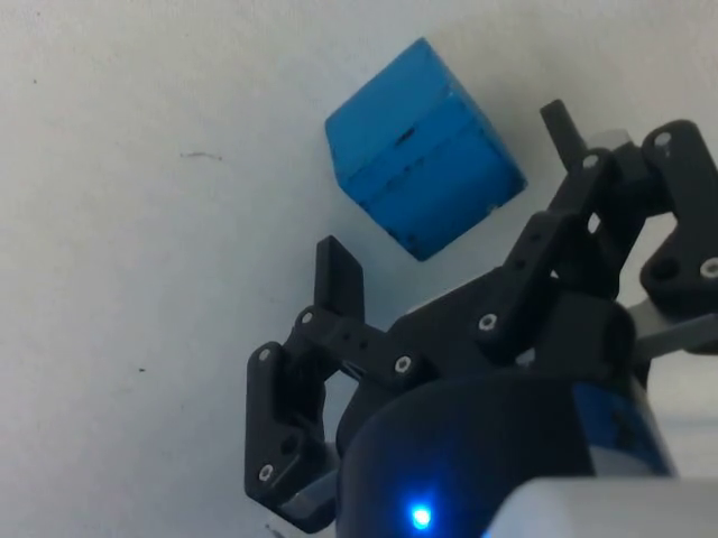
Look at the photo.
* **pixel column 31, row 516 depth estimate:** 40.3 cm.
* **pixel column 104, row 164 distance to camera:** 27.1 cm.
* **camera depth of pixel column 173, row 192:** 28.2 cm.
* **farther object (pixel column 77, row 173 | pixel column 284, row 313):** Pixel column 284, row 313.
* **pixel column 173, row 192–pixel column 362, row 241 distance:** 8.5 cm.
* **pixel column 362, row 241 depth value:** 31.0 cm.
